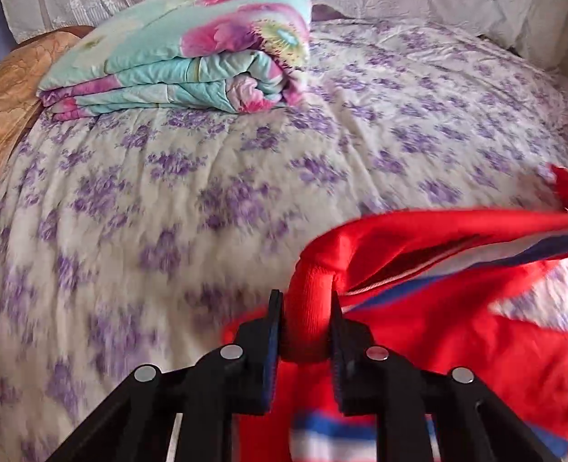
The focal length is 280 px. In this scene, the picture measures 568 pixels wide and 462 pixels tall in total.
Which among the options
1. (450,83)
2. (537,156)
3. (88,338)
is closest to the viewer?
(88,338)

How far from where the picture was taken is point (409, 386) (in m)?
0.062

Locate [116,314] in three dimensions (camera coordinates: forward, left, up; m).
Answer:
(0.191, 0.137, -0.067)

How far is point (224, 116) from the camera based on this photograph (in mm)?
332

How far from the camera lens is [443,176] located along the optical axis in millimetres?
318

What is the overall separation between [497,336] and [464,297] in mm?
56

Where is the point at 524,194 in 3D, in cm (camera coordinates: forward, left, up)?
(31.5, -37.2, 5.8)

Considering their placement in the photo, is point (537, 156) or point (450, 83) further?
point (450, 83)

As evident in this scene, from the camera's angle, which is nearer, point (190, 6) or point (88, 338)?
point (88, 338)

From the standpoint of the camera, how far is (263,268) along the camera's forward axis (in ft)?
0.725

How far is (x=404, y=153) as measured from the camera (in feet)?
1.095

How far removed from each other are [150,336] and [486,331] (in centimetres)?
28.1

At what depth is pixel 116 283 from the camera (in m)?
0.206

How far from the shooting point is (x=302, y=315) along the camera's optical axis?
101 millimetres

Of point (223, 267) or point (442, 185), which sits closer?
point (223, 267)

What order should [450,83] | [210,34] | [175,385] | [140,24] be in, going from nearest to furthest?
1. [175,385]
2. [210,34]
3. [140,24]
4. [450,83]

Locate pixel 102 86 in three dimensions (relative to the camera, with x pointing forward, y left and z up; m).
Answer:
(0.306, 0.270, 0.208)

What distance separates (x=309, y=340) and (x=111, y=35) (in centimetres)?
50.3

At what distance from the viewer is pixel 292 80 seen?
12.53 inches

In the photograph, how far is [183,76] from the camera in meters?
0.309

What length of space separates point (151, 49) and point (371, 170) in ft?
1.061

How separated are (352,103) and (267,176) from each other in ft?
0.698

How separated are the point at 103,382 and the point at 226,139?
10.77 inches
